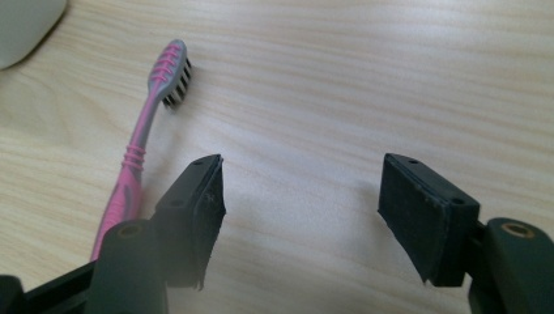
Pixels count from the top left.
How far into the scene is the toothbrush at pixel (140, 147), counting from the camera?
The toothbrush at pixel (140, 147) sits about 11.8 cm away.
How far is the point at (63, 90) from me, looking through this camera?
The point at (63, 90) sits about 15.3 cm away.
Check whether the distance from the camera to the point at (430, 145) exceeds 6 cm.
Yes
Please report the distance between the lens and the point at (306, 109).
Approximately 13.6 cm.
